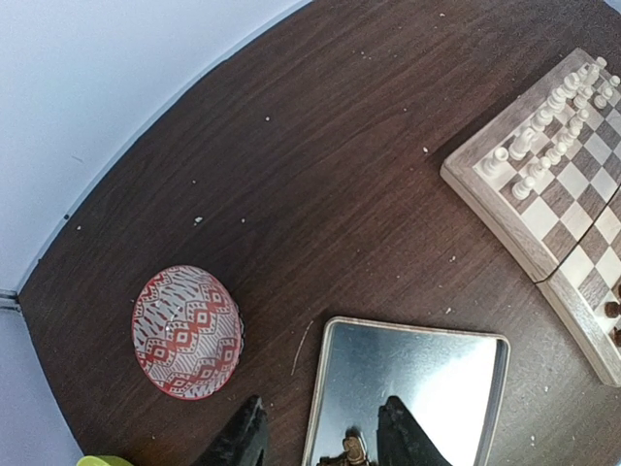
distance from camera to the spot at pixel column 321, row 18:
38 centimeters.
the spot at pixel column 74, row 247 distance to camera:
38 centimeters.
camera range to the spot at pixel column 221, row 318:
30 centimeters.
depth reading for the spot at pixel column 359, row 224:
31 centimeters.
